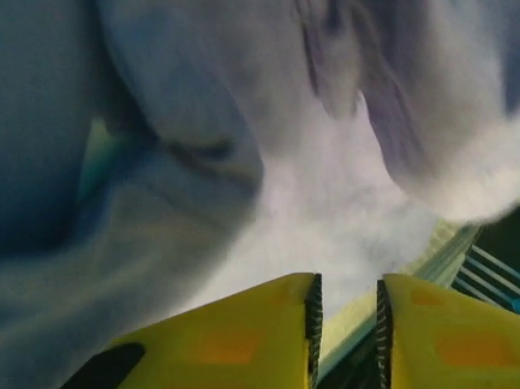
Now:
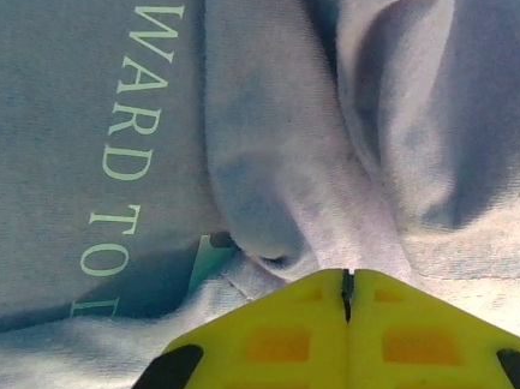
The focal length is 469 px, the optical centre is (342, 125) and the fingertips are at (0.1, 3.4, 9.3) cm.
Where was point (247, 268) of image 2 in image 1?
[171, 164]
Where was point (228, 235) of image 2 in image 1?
[141, 119]
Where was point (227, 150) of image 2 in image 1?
out of view
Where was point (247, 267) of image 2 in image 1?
[171, 162]
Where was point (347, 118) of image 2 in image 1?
out of view
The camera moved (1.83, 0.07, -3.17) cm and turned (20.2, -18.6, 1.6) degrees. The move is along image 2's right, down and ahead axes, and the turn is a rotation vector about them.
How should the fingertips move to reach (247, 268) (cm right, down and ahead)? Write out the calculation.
Same point in image 1: (171, 164)
Lens distortion: small
Without the rotation = (171, 164) rotated by (-20.2, 18.6, -1.6) degrees = (327, 339)
Shift in x = 327 − 247 = 80 px
Pixels from centre = 327 − 342 = -15 px
Depth = (focal length × move right − pixels from centre × move ahead) ÷ shift = (469 × 1.83 − (-15) × (-3.17)) ÷ 80 = (858.27 − 47.55) ÷ 80 = 810.72 ÷ 80 = 10.1 cm
Right of the camera = (x − centre x) × depth ÷ focal length = (247 − 342) × 10.1 ÷ 469 = -2.0 cm
Down from the camera = (y − centre y) × depth ÷ focal length = (268 − 125) × 10.1 ÷ 469 = 3.1 cm
From the fingertips = (right, down, depth) − fingertips = (-2.0, 3.1, 10.1) − (0.1, 3.4, 9.3) = (-2.1, -0.3, 0.8) cm
Between the fingers? maybe
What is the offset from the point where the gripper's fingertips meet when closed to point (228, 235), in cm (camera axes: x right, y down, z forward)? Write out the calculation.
Same point in image 1: (141, 119)
Lens distortion: small
Without the rotation = (141, 119) rotated by (-20.2, 18.6, -1.6) degrees = (301, 289)
Shift in x = 301 − 228 = 73 px
Pixels from centre = 301 − 342 = -41 px
Depth = (focal length × move right − pixels from centre × move ahead) ÷ shift = (469 × 1.83 − (-41) × (-3.17)) ÷ 73 = (858.27 − 129.97) ÷ 73 = 728.3 ÷ 73 = 10.0 cm
Right of the camera = (x − centre x) × depth ÷ focal length = (228 − 342) × 10.0 ÷ 469 = -2.4 cm
Down from the camera = (y − centre y) × depth ÷ focal length = (235 − 125) × 10.0 ÷ 469 = 2.3 cm
From the fingertips = (right, down, depth) − fingertips = (-2.4, 2.3, 10.0) − (0.1, 3.4, 9.3) = (-2.5, -1.1, 0.7) cm
Between the fingers? maybe
